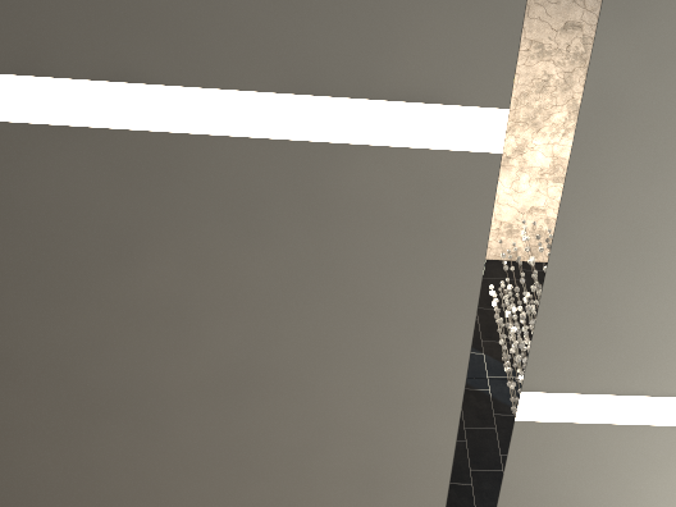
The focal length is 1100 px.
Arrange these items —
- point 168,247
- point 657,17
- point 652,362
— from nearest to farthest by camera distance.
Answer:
point 657,17
point 168,247
point 652,362

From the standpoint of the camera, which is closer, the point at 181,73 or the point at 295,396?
the point at 181,73

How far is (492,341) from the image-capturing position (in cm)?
553

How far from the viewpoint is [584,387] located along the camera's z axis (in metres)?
5.70

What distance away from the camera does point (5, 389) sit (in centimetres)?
568

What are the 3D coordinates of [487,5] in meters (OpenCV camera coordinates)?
(0.59, -0.93, 4.67)

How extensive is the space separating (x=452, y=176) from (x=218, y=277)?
3.87 ft

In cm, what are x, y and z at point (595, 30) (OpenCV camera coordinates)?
(104, -87, 472)

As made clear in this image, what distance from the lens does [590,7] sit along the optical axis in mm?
4669

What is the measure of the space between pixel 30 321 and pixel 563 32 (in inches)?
108

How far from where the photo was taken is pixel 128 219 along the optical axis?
17.0 ft

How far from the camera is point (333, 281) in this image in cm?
534

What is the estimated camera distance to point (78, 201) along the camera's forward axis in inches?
202

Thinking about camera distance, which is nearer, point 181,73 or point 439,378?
point 181,73

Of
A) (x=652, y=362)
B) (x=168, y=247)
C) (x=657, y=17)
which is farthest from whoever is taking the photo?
(x=652, y=362)

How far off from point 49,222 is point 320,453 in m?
1.81

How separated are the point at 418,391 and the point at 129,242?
159 centimetres

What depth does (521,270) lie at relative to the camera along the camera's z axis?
17.4 ft

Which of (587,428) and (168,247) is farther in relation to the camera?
(587,428)

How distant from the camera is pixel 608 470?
19.7 feet

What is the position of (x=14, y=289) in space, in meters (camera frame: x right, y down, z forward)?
(-1.49, 0.19, 5.37)

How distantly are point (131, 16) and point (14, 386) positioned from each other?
6.53 ft

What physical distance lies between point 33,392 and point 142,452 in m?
0.63
